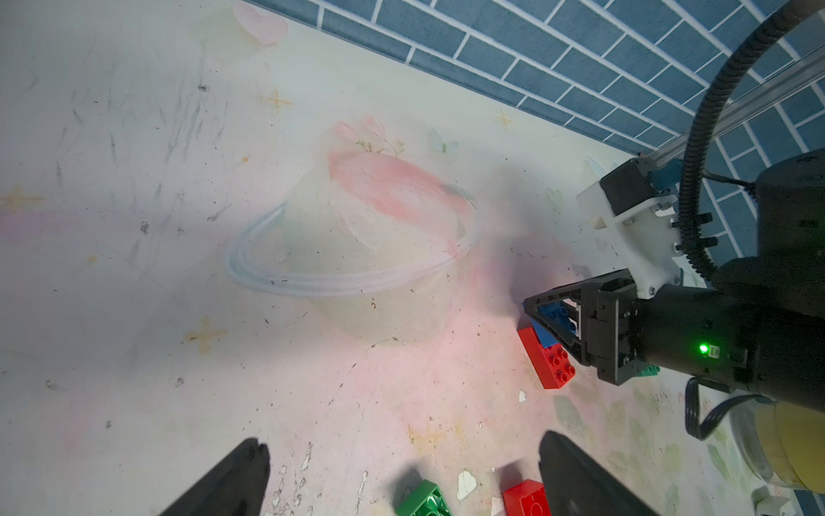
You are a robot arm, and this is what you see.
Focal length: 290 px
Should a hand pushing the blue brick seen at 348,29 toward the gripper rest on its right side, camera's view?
No
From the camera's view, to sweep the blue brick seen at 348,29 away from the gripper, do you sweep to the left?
Yes
